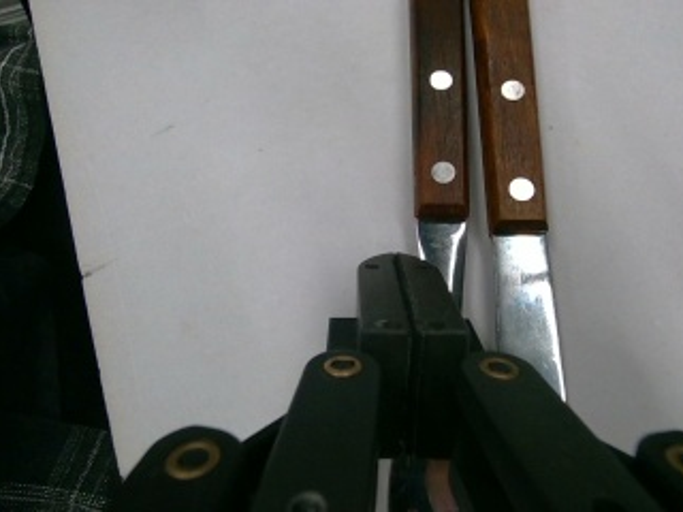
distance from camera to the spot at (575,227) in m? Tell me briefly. The camera is 0.121 metres from the spot at (575,227).
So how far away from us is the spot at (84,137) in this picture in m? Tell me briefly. The depth is 0.139 metres.
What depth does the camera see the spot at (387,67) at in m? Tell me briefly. 0.141 metres, roughly.
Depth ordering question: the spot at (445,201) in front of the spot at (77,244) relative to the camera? yes
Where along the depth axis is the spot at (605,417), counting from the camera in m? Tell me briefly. Approximately 0.106 metres.
